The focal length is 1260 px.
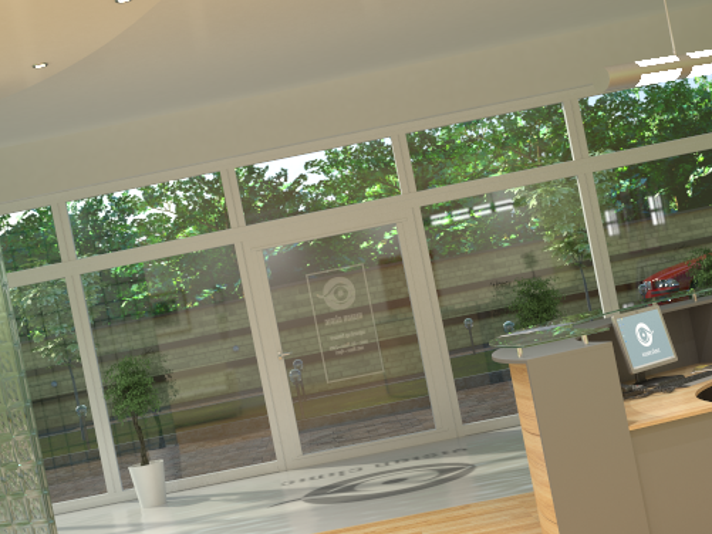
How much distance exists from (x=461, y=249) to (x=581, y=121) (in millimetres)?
1637

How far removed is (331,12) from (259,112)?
2867mm

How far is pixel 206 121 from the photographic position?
11.8 meters

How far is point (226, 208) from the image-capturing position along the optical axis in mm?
11901

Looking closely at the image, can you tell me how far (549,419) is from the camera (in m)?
5.30

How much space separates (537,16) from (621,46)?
4.76ft

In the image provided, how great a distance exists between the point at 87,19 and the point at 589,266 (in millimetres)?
6197

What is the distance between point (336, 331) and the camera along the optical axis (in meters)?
11.9

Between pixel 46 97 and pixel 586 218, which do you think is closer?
pixel 46 97

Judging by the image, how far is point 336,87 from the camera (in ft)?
38.9

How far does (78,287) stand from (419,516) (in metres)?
4.97

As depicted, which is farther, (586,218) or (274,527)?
(586,218)

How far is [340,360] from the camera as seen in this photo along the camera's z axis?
11897 millimetres

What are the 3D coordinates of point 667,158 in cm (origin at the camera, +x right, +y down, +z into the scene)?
(290, -101, 1206)

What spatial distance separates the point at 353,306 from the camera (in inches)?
469

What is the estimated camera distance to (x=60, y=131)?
11.5 m

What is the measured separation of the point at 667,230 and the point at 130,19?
250 inches

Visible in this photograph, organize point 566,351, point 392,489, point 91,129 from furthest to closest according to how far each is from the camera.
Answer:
point 91,129
point 392,489
point 566,351

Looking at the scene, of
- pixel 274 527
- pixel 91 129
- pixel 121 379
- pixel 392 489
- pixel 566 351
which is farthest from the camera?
pixel 91 129

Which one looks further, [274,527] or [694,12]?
[694,12]

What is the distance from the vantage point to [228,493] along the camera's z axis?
10959 millimetres

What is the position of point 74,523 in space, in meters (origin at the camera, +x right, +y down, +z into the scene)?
(-2.48, 2.26, 10.88)

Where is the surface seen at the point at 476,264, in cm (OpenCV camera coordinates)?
(113, -2, 1197)
